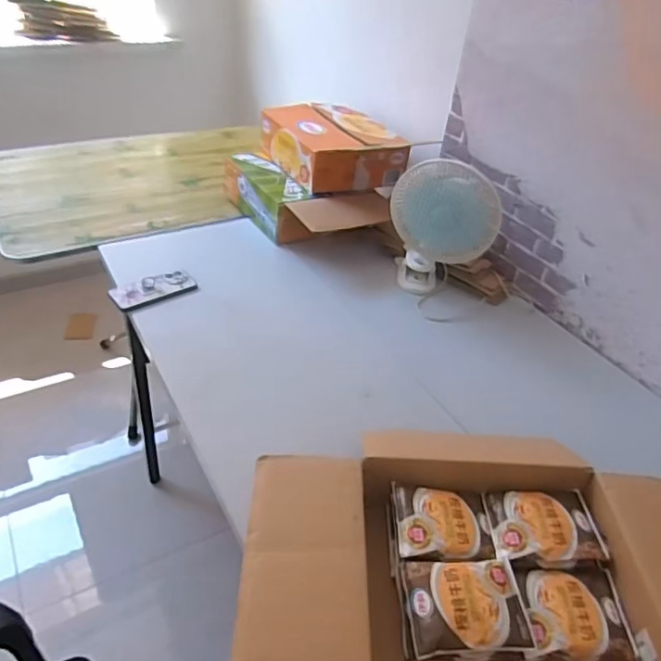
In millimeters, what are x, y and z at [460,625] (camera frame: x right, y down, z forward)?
(139, 316, 635)

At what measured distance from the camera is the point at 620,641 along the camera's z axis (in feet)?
2.177

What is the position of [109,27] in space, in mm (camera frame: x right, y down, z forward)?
(-743, -1020, 1893)

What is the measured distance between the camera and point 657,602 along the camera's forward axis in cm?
63.6

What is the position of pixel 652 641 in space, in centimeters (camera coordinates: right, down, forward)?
(34.6, 33.4, 63.9)

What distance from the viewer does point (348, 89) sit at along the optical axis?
1564mm

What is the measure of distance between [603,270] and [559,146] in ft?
0.836

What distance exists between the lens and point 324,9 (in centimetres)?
153.4

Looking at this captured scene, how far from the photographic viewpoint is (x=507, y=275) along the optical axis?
51.31 inches

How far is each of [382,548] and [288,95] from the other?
1.425m

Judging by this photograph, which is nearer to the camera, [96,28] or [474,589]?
[474,589]

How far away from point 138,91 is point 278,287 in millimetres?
1504

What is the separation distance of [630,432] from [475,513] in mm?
506

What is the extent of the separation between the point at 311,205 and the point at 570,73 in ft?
1.874

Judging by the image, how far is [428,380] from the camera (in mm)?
1172

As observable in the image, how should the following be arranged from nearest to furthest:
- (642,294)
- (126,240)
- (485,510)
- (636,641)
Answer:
(636,641) < (485,510) < (642,294) < (126,240)

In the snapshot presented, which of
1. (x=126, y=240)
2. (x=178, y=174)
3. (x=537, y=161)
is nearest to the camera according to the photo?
(x=537, y=161)

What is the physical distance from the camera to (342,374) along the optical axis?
1.043 metres

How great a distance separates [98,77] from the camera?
216.7 cm

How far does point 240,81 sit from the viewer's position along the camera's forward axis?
2.243 meters

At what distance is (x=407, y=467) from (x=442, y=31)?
999 millimetres

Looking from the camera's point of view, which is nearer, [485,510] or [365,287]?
[485,510]

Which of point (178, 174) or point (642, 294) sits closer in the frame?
point (642, 294)
